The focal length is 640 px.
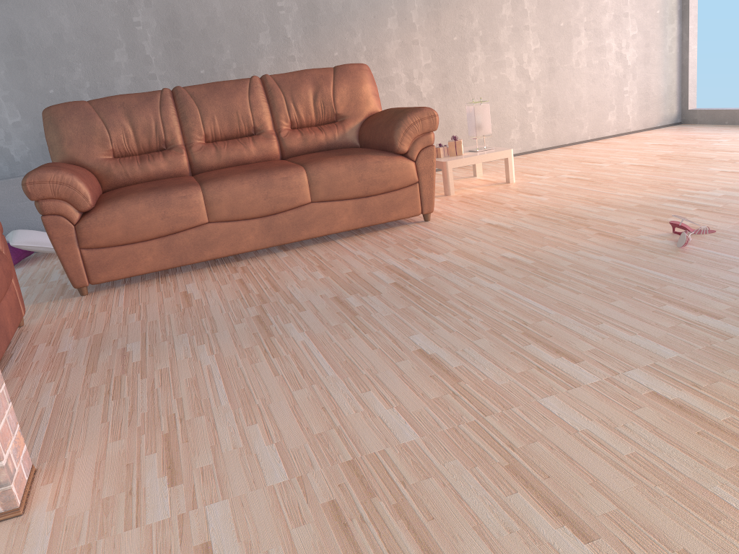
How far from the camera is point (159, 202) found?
323cm

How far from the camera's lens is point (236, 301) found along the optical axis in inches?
110

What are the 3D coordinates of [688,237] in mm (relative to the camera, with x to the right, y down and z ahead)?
(1332, -164, 2670)

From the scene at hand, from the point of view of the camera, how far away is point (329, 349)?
7.08 feet

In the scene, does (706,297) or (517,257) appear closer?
(706,297)

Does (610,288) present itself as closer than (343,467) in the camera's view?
No

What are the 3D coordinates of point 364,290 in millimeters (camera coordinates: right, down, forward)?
(-23, 57, 2714)

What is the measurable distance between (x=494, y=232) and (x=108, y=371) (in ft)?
6.51

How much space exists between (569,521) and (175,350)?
159 cm

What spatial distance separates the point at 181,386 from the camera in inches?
80.3

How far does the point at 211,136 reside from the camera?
392 cm

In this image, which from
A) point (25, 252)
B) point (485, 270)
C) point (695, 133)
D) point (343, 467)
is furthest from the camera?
point (695, 133)

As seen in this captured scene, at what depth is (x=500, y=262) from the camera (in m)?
2.83

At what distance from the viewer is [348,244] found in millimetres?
3523

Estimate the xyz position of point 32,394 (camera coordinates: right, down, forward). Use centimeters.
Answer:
(-112, 39, 214)

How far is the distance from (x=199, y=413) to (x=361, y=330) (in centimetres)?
67

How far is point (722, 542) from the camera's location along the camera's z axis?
1110 mm

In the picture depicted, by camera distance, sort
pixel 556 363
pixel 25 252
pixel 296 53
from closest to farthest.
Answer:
1. pixel 556 363
2. pixel 25 252
3. pixel 296 53

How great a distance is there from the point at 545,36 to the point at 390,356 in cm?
456

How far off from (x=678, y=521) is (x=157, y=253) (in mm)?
2753

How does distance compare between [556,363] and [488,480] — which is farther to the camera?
[556,363]

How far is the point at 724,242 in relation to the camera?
2.66 m

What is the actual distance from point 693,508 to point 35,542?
135cm
